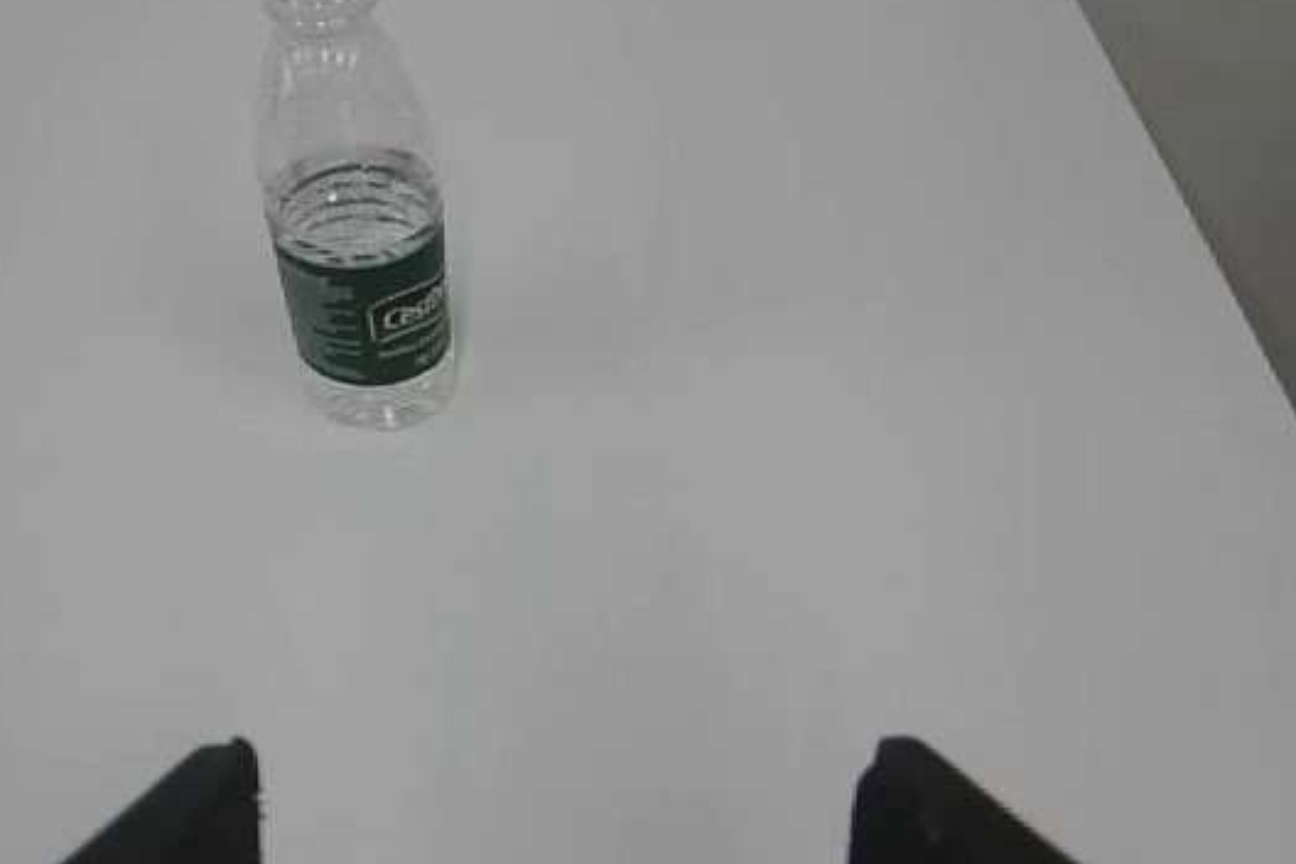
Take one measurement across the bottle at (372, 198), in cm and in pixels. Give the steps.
Real span ~ 5.8 cm
Edges: (267, 216), (441, 187)
Apparent span = sqrt((441 - 267)**2 + (216 - 187)**2) = 176 px
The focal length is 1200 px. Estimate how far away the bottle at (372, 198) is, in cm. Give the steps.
Distance from the camera = focal length * real span / apparent span = 1200 * 5.8 / 176 = 39.5 cm
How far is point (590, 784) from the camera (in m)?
0.368
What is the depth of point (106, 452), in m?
0.452
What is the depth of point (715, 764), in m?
0.372
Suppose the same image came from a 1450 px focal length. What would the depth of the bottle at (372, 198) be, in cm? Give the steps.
Distance from the camera = focal length * real span / apparent span = 1450 * 5.8 / 176 = 47.8 cm
